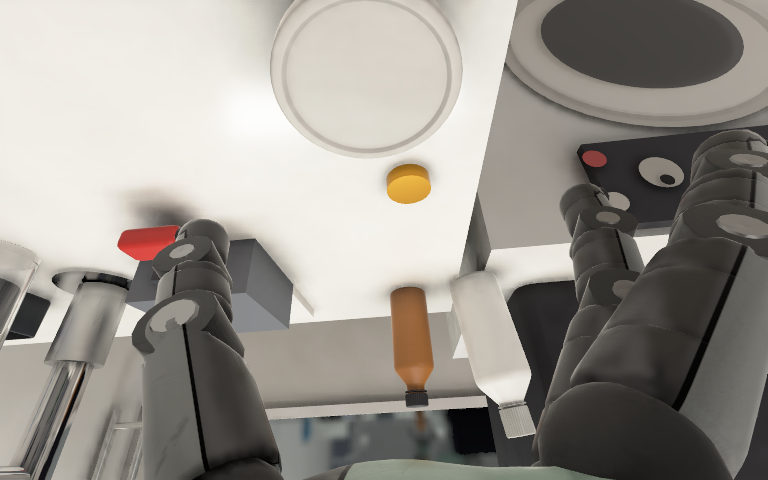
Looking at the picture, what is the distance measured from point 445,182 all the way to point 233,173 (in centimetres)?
17.2

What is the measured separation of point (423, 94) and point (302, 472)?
1313mm

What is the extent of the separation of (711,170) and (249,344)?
1532mm

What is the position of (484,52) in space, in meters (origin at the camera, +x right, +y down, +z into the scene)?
(0.057, -0.106, 0.190)

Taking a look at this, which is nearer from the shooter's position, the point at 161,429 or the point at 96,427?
the point at 161,429

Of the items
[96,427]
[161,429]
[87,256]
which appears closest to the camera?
[161,429]

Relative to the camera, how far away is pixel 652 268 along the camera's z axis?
61 mm

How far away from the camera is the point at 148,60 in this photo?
0.608 feet

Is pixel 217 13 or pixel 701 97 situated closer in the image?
pixel 217 13

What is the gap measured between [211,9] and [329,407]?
4.170 feet

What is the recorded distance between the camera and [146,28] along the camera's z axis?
17.2 centimetres

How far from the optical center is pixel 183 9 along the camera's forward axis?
0.541 feet

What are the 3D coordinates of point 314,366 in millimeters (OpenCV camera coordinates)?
(-275, 500, 1327)

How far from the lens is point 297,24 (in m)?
0.13

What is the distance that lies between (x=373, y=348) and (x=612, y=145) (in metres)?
1.11

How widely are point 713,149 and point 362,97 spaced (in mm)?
131

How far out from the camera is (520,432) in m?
0.36

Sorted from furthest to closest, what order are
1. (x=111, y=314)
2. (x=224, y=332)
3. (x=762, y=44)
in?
(x=762, y=44), (x=111, y=314), (x=224, y=332)

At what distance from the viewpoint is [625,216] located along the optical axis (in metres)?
0.11

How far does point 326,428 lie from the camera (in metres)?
1.18

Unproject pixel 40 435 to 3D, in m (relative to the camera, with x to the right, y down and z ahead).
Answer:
(-0.338, 0.192, 0.330)

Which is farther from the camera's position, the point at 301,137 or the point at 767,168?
the point at 301,137

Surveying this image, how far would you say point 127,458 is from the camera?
1226mm
